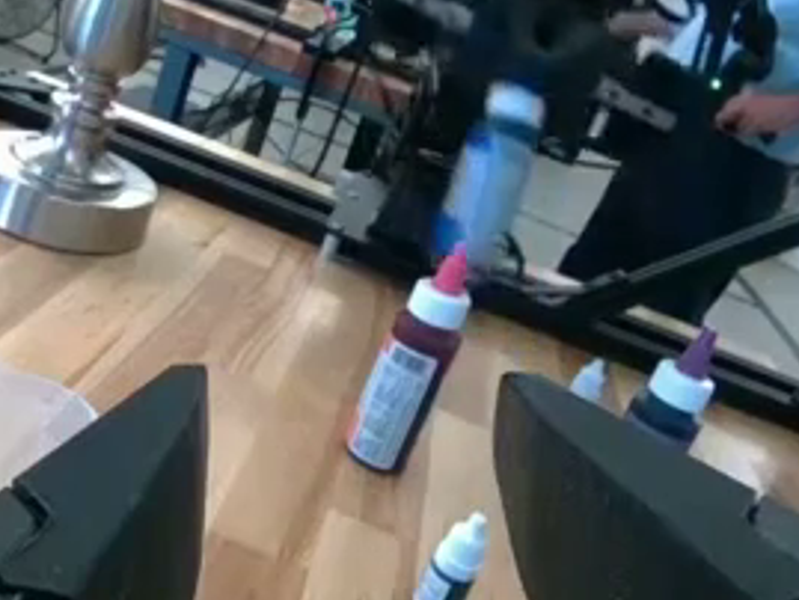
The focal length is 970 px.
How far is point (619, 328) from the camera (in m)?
0.79
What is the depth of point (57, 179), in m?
0.60
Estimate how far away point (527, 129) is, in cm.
49.6
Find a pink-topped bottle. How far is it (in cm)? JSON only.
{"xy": [426, 337], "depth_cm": 46.3}
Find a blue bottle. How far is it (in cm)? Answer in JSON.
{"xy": [497, 155], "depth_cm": 49.3}
